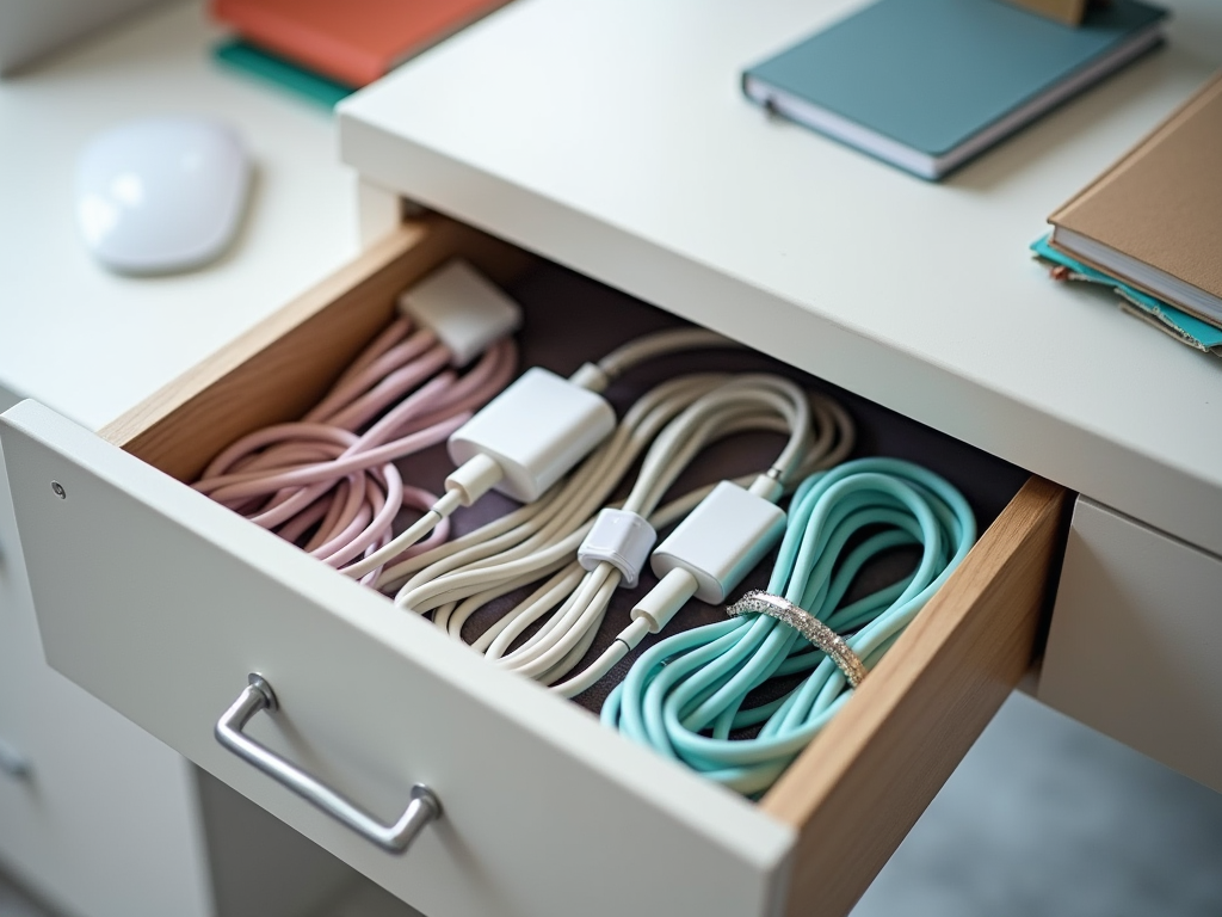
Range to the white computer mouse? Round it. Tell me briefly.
Roughly 108 cm from the viewpoint.
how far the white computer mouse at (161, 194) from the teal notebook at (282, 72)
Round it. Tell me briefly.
roughly 17 cm
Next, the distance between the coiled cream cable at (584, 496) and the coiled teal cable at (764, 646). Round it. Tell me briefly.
Around 12 cm, point to point.
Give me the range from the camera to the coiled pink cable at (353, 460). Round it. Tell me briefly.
94 cm.
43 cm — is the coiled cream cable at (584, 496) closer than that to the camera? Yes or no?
no
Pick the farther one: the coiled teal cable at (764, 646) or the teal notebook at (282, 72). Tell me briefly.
I'd go with the teal notebook.
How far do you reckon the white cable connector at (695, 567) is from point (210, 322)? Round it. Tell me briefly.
My estimate is 28 cm.
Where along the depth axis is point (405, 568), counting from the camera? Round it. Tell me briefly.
Estimated at 91 cm.
